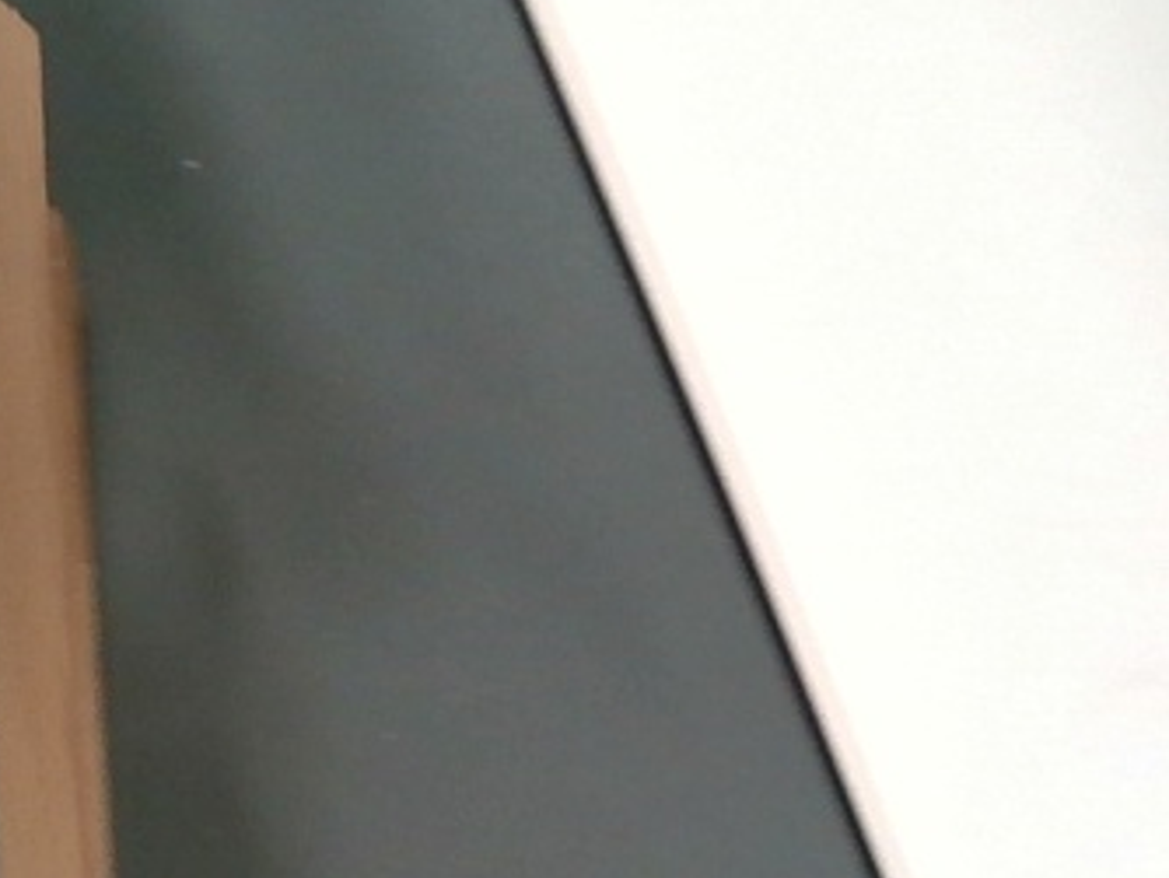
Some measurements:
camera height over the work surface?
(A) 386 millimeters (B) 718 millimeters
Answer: A
